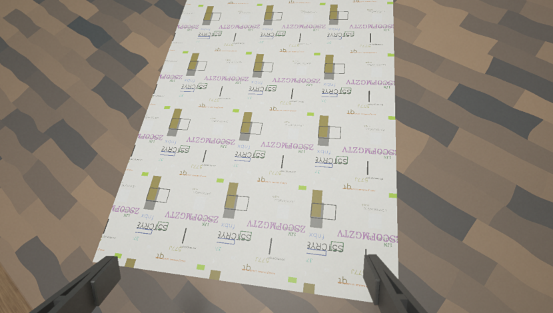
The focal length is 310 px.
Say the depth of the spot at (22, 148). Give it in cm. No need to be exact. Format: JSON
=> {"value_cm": 28}
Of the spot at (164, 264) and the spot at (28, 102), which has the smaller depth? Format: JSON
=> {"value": "spot at (164, 264)"}
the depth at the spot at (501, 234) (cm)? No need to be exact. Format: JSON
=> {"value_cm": 20}
